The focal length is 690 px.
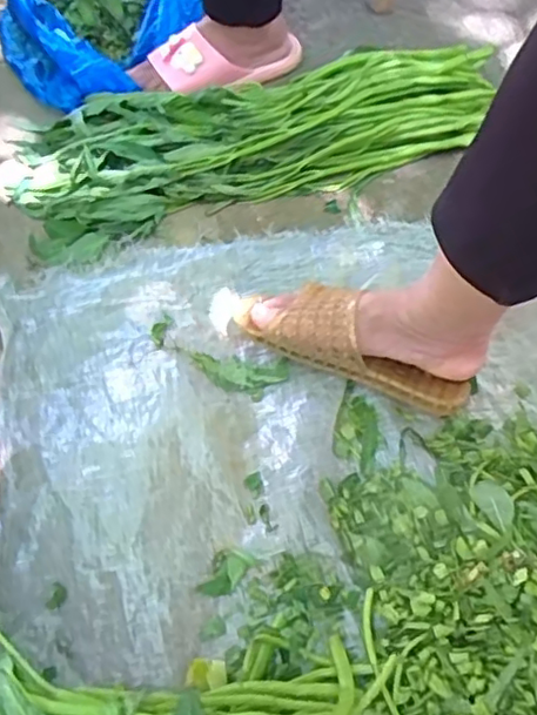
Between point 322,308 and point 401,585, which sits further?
point 322,308

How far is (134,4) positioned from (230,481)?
0.738 meters

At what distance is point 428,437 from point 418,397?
37mm

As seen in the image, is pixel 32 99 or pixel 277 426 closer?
pixel 277 426

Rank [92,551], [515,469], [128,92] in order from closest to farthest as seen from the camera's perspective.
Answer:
[92,551] → [515,469] → [128,92]

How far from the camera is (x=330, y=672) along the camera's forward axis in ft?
1.696

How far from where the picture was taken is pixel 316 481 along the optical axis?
588mm

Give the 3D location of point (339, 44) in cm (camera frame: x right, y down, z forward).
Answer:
(9.8, -43.7, 96.9)

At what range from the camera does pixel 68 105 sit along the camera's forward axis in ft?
2.798

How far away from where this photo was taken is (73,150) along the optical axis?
79.5 cm

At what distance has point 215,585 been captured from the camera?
55.6 cm

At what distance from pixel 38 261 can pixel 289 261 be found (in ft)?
0.880

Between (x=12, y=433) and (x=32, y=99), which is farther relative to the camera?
(x=32, y=99)

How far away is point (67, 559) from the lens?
54.8cm

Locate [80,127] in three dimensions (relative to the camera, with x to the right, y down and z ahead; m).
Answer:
(-0.222, -0.271, 0.822)

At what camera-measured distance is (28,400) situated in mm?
648

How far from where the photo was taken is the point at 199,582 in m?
0.554

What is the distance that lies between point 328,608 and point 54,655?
0.215 m

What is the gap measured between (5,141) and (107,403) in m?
0.427

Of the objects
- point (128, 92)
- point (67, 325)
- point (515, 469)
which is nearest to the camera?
point (515, 469)

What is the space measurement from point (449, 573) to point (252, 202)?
46.0 cm

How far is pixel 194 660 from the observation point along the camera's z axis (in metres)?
0.523

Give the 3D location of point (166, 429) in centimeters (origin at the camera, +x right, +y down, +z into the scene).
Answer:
(-8.7, 6.1, 59.1)
